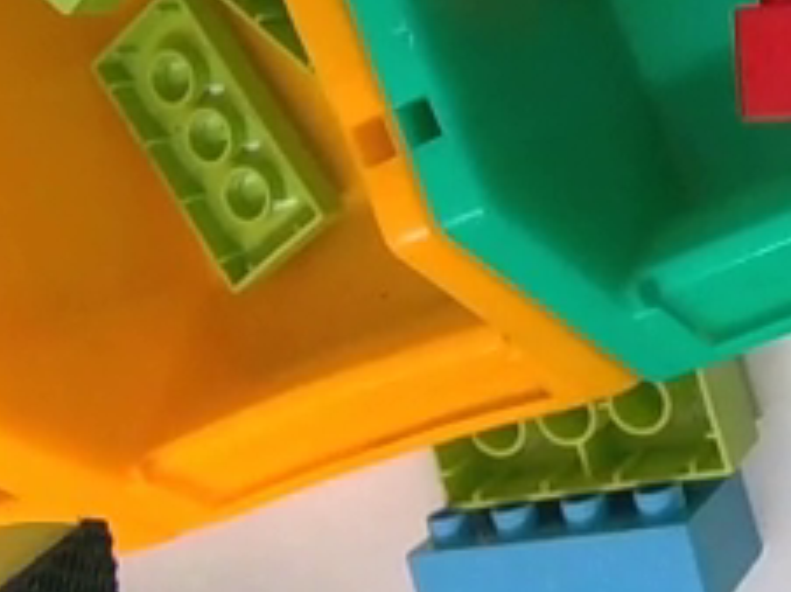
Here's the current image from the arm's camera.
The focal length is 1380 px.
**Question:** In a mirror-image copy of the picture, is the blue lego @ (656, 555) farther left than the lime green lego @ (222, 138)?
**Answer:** Yes

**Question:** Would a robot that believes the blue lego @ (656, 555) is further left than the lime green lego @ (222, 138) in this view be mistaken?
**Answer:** Yes

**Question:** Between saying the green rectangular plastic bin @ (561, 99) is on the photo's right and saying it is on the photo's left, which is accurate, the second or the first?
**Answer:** The first

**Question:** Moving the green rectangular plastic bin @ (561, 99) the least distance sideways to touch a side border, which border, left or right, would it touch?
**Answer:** Right

